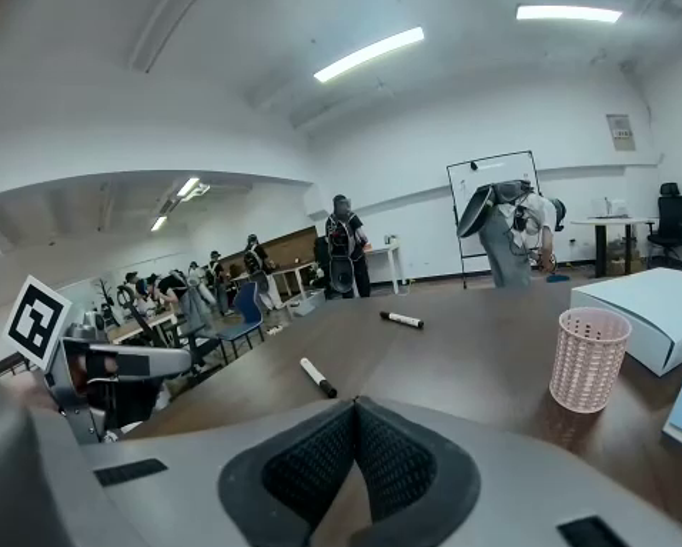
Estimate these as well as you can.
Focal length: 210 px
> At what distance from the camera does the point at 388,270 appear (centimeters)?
about 372 cm
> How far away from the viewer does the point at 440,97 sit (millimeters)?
about 2568 mm
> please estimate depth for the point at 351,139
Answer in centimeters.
about 340 cm
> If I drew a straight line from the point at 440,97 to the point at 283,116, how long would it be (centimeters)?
about 251 cm
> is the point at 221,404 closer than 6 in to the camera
no
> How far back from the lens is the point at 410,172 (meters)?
about 3.08 m
